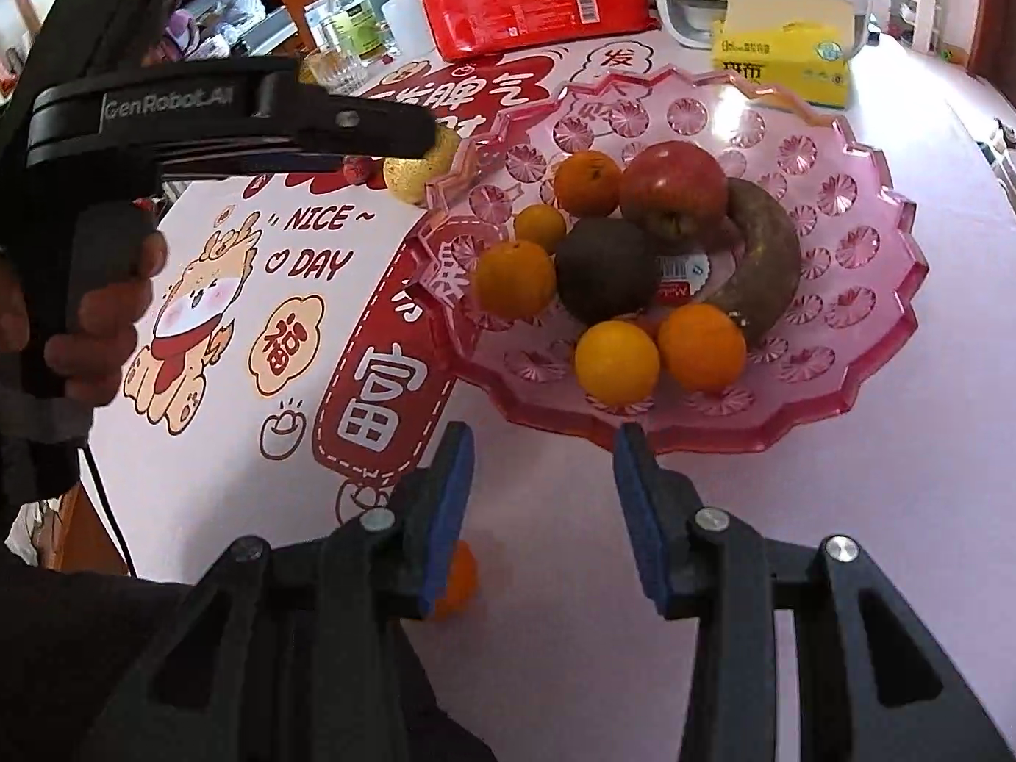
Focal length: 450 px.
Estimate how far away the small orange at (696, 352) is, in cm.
17.8
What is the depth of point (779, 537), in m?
0.17
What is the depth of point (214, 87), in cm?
7.4
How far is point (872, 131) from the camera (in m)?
0.30
